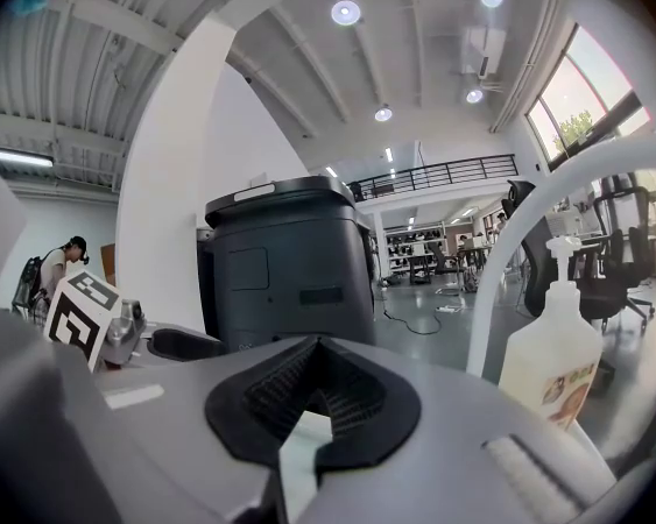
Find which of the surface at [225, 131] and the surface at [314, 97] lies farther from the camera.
the surface at [314, 97]
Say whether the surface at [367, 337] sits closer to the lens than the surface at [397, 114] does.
yes
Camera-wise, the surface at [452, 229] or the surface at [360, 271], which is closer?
the surface at [360, 271]
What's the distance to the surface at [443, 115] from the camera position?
3.73 m
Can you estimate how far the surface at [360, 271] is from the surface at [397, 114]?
6.08 m
